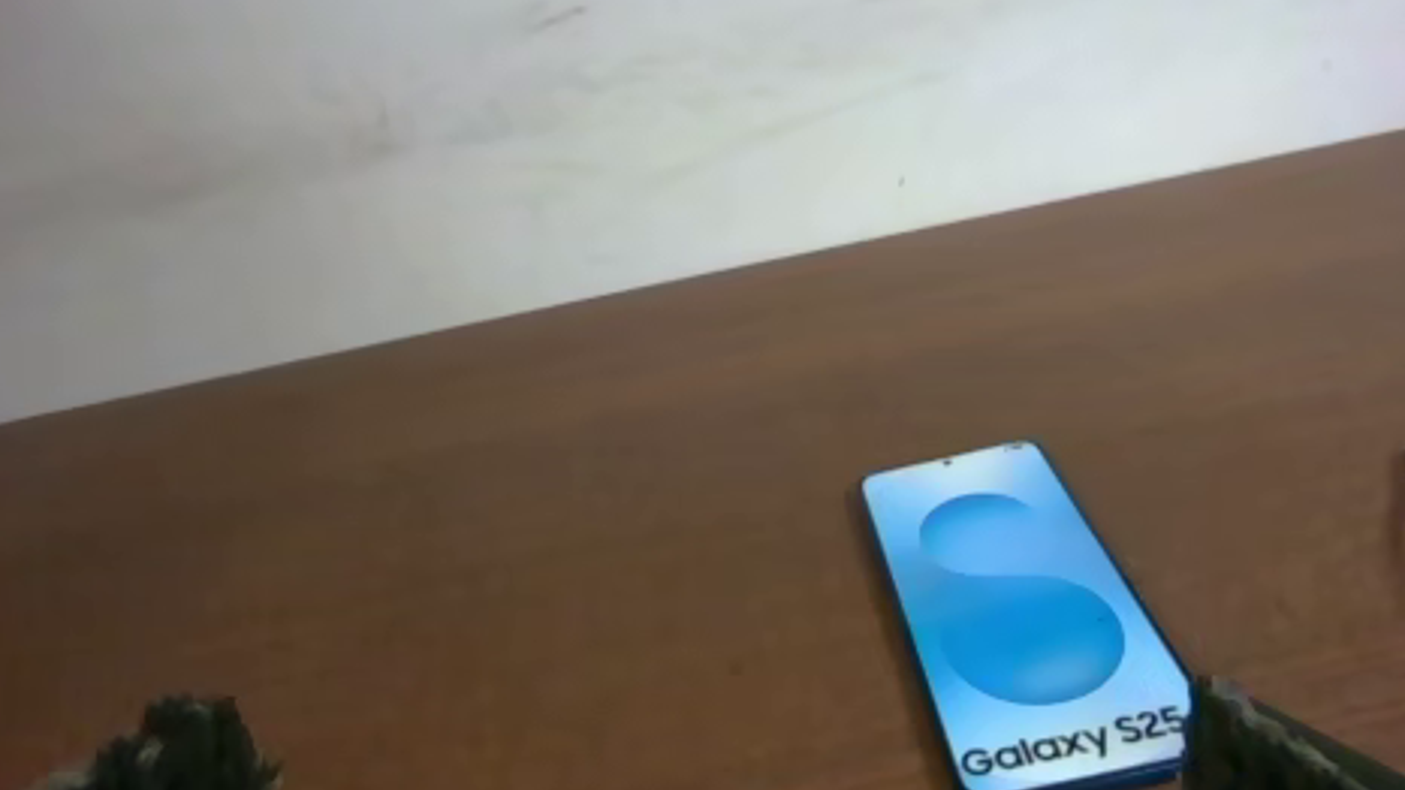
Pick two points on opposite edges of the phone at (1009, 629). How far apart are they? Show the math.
Physical size ~ 7.4 cm
Opposite edges: (918, 659), (1130, 590)
Apparent size = sqrt((1130 - 918)**2 + (659 - 590)**2) = 223 px
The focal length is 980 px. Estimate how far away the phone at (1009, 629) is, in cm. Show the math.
Distance = focal length * physical size / apparent size = 980 * 7.4 / 223 = 32.5 cm
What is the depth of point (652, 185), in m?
0.60
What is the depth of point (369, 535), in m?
0.45
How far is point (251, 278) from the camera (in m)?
0.61
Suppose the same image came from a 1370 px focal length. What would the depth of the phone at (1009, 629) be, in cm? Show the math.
Distance = focal length * physical size / apparent size = 1370 * 7.4 / 223 = 45.5 cm
